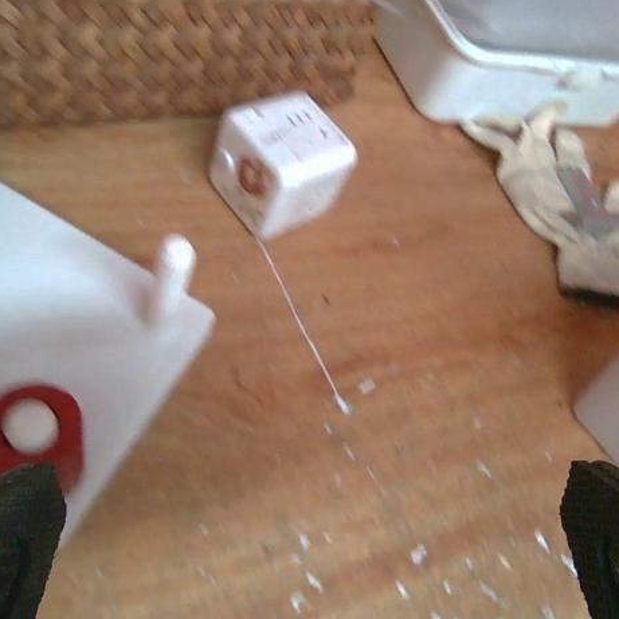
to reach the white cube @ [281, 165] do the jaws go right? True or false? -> false
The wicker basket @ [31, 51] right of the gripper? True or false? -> false
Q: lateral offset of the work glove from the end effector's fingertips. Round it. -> right 23 cm
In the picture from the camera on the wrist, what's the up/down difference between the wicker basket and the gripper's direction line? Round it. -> up 7 cm
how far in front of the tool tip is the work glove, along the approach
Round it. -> 32 cm
